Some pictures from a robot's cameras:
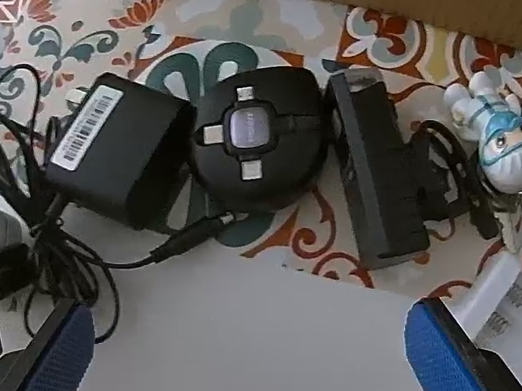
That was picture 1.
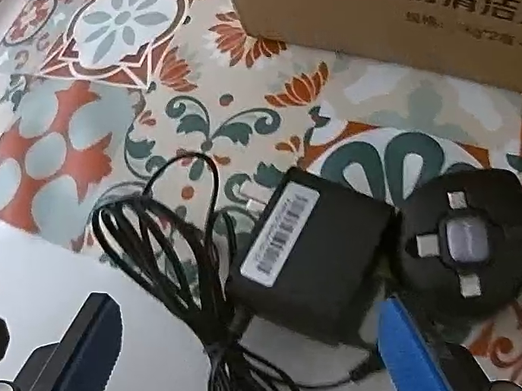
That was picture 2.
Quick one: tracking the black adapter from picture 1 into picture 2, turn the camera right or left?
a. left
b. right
b. right
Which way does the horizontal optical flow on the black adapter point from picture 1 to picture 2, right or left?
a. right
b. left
a. right
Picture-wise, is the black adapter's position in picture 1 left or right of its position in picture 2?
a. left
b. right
a. left
